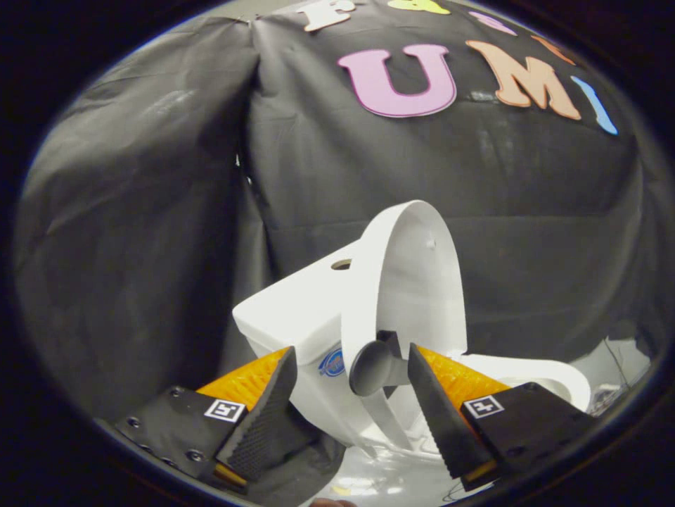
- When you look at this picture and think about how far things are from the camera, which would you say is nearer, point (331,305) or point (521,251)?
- point (331,305)
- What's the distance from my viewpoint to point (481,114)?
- 41.1 centimeters
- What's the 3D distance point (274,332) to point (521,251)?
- 68.3 centimeters
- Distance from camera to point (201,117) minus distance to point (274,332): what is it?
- 20.5 centimeters
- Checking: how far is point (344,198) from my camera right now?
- 62.2 centimeters
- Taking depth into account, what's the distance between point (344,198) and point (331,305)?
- 45.8 centimeters
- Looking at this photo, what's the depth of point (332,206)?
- 63.8 centimeters
